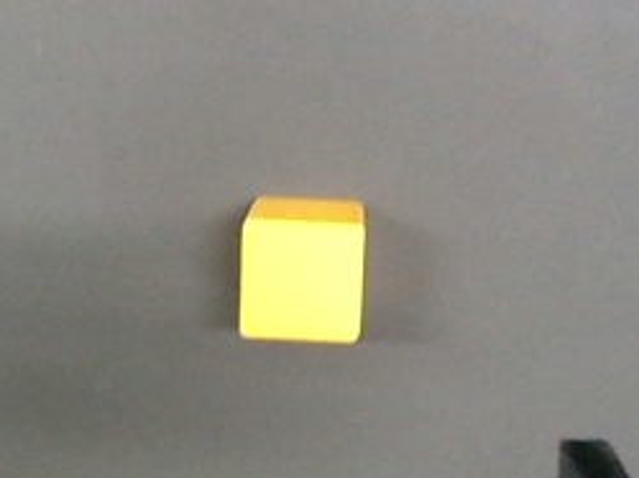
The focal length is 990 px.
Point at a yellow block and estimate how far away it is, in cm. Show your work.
Location: (302, 244)
Edges: (240, 267), (360, 272)
Apparent span = √((360 − 240)² + (272 − 267)²) = 120 px
True span ≈ 4.9 cm
Distance from the camera = focal length × true span ÷ apparent span = 990 × 4.9 ÷ 120 = 40.4 cm
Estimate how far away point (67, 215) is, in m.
0.455
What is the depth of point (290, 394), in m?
0.462
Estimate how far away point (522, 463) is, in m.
0.463
